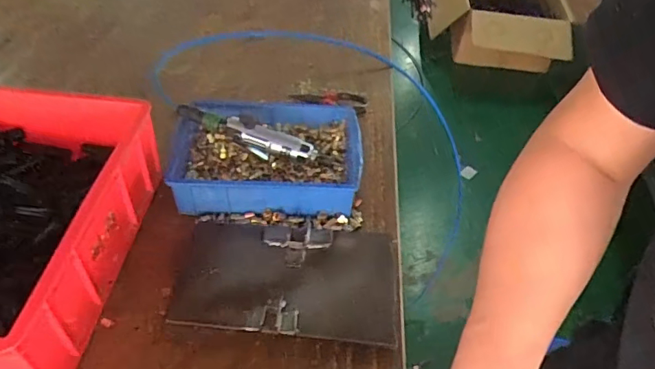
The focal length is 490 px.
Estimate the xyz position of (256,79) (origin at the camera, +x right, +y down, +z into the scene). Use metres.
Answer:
(-0.167, -0.247, 1.144)

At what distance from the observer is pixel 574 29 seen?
2292 millimetres

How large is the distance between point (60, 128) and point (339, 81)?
1.789ft

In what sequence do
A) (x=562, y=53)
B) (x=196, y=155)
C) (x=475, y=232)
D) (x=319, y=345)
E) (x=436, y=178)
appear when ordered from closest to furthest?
(x=319, y=345) < (x=196, y=155) < (x=475, y=232) < (x=436, y=178) < (x=562, y=53)

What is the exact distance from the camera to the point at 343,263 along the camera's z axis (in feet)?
2.329

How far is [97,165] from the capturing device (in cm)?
79.0

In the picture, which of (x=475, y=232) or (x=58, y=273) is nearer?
(x=58, y=273)

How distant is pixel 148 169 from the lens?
76.3 cm

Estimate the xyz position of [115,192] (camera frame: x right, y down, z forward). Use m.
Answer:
(-0.301, 0.011, 0.689)

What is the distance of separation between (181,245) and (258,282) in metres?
0.139

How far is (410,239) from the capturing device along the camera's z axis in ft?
5.607

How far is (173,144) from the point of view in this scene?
89.9 centimetres

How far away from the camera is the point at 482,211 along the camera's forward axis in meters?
1.896

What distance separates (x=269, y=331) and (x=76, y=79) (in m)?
0.928

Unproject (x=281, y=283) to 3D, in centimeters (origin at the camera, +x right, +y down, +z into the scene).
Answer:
(-6.5, 14.0, 68.4)

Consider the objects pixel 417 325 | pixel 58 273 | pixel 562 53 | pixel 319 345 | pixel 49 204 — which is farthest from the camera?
pixel 562 53

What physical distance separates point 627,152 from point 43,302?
1.857 feet

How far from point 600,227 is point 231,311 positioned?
463mm

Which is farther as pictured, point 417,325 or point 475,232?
point 475,232

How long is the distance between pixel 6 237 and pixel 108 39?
67.6cm

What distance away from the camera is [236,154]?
82.5 cm

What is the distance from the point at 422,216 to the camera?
5.881 feet

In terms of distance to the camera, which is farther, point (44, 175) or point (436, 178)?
point (436, 178)
